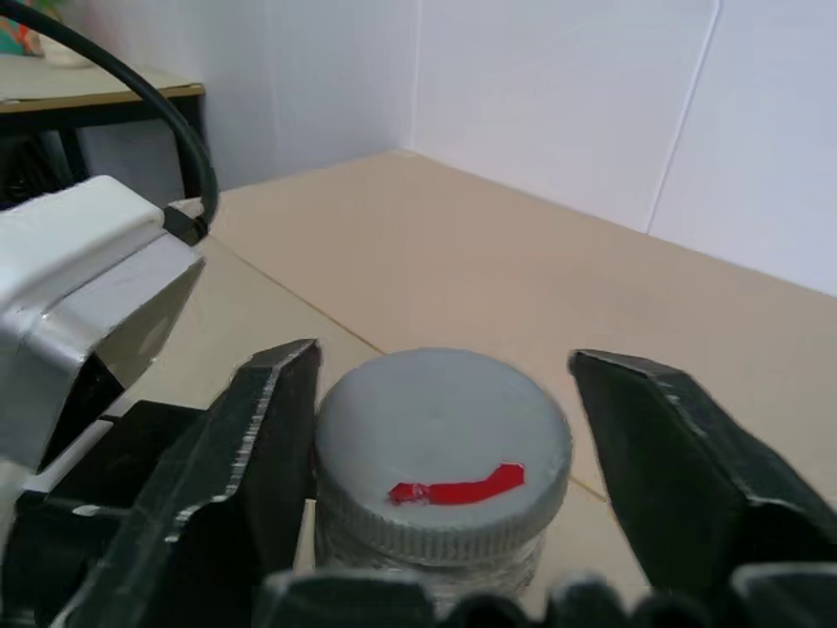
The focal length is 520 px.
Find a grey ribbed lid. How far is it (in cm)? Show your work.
Location: (423, 415)
Edge pixels: (317, 457), (570, 457)
Apparent size = 570 − 317 = 253 px
True size ≈ 4.2 cm
Distance = focal length × true size ÷ apparent size = 520 × 4.2 ÷ 253 = 8.6 cm
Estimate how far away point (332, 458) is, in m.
0.081
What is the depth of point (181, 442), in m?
0.064
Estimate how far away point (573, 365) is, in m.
0.107
